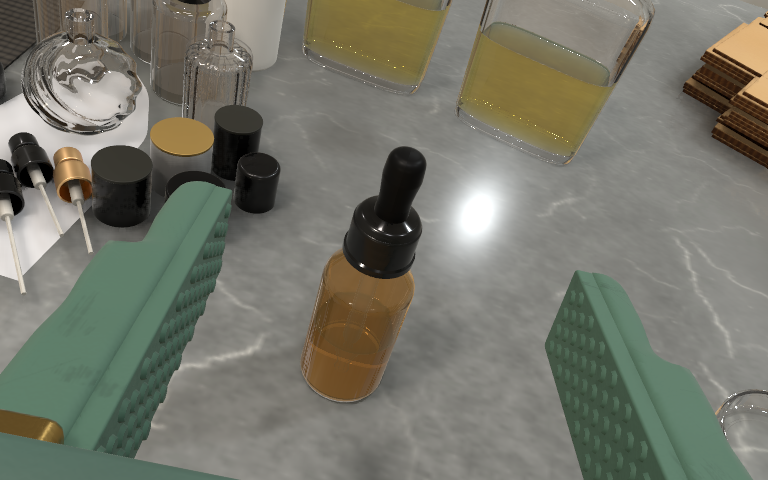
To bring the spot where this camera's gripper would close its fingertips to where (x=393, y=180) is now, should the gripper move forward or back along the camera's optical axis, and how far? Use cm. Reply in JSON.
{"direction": "forward", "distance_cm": 7.4}

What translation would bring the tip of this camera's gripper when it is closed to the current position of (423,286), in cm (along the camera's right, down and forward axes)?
(1.6, 1.6, 19.5)

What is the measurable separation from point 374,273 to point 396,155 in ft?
0.14

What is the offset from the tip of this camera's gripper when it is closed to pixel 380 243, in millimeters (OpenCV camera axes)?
(-4, -5, 84)

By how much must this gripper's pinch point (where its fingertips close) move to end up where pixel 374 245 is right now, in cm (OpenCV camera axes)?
(-0.6, -0.5, 8.5)

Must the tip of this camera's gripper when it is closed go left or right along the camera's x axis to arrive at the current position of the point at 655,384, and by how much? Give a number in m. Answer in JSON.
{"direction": "right", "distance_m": 0.041}

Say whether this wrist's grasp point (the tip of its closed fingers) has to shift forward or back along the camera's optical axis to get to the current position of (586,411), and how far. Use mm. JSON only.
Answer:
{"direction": "back", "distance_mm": 24}

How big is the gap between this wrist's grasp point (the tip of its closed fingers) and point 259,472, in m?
0.14

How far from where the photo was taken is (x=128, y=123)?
1.256 feet

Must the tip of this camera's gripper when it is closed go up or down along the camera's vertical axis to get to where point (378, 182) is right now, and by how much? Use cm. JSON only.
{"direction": "up", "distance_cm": 3.7}

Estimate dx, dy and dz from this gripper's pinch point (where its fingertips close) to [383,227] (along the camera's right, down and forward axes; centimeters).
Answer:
(-0.3, -1.0, 8.4)

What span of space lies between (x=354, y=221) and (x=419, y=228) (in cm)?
2.2

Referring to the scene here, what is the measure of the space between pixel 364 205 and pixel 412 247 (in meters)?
0.02

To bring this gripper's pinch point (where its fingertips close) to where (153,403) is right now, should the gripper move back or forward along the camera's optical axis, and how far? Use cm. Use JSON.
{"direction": "back", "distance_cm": 4.6}

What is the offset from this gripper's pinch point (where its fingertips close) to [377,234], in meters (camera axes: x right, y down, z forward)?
(-0.005, -0.008, 0.084)

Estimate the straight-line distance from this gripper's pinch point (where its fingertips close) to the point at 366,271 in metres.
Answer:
0.09

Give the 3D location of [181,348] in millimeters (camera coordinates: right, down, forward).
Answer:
(-33, 18, 121)

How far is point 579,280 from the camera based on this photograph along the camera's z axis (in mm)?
147

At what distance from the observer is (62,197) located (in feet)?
1.08

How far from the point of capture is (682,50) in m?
0.63
